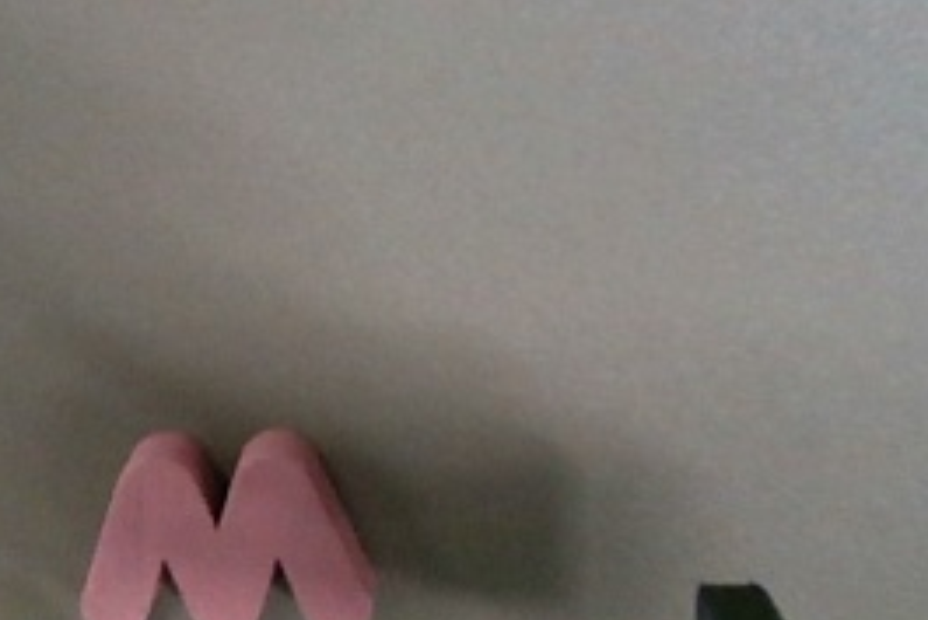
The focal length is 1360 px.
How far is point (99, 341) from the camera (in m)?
0.171
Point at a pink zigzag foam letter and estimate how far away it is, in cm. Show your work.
Pixel: (285, 520)
Edge pixels: (101, 539), (356, 532)
Span in pixels = √((356 − 101)² + (539 − 532)²) = 255 px
Real span ≈ 3.1 cm
Distance = focal length × real span / span in pixels = 1360 × 3.1 / 255 = 16.5 cm
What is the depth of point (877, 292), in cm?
16.5
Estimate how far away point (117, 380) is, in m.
0.171
